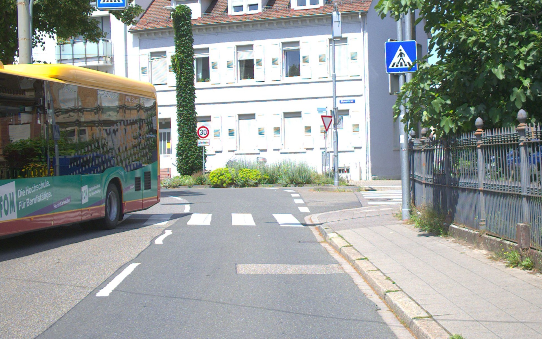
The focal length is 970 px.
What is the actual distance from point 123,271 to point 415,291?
4.12 metres

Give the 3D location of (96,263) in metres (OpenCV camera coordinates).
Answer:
(-2.33, 1.31, 13.05)

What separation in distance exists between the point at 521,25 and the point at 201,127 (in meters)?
33.3

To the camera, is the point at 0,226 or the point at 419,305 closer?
the point at 419,305

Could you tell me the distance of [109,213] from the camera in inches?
738

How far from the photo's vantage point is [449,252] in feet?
42.5

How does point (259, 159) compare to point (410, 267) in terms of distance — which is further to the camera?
point (259, 159)

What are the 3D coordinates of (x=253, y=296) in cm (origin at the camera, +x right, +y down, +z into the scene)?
(-17, 137, 1024)

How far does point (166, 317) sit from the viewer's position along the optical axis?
880 centimetres

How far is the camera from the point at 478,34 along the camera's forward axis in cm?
1315

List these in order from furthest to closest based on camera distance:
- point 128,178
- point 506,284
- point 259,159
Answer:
point 259,159
point 128,178
point 506,284

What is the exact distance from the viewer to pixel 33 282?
11228 mm

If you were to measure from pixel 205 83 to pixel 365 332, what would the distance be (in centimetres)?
4451

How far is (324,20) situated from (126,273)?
3845 centimetres

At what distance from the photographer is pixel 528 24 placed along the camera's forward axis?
13489 millimetres

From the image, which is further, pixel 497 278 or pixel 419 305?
pixel 497 278

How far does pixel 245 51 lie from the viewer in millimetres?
50962

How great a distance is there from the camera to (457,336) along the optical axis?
761cm

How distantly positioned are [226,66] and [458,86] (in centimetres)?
3765

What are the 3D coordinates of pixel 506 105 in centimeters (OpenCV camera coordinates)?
(338, -85, 1377)

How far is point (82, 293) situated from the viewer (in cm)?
1039

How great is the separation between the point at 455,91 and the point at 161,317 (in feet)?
25.6

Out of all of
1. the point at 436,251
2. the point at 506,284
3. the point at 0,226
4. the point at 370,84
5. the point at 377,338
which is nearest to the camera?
the point at 377,338
